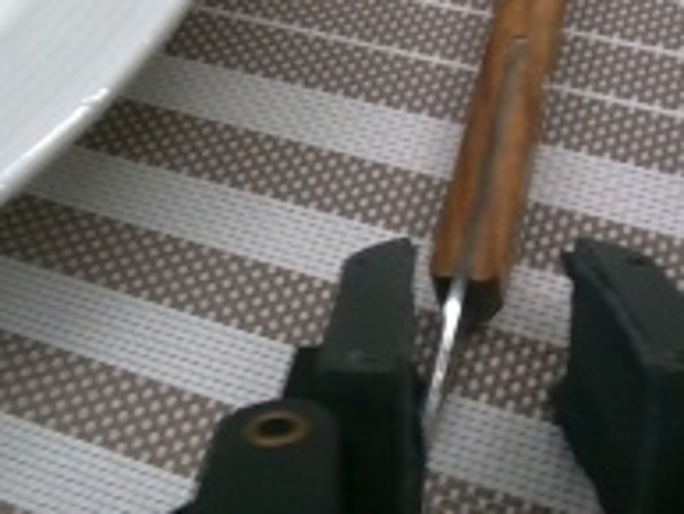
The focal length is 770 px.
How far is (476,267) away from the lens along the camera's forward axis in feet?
0.302

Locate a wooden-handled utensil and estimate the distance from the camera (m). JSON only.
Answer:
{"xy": [515, 65], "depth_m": 0.102}

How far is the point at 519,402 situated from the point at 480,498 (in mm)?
15

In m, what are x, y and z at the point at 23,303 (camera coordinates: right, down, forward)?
(-0.050, 0.007, 0.128)

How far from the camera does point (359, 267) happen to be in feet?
0.295

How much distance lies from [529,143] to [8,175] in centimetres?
6.4

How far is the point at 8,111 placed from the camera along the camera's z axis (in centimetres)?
10.6

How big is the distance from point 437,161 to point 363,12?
3.6 centimetres

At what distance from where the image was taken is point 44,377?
12.2cm

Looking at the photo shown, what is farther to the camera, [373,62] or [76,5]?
[373,62]

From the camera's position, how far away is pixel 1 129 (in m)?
0.104

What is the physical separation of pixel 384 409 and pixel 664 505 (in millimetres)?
28

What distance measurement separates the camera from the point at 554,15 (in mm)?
111

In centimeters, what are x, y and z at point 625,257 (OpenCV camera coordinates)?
(3.3, 0.0, 8.7)

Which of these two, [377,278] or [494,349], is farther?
[494,349]

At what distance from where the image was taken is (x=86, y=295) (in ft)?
0.416

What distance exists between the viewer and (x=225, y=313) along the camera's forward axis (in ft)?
0.399

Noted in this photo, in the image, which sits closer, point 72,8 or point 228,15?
point 72,8
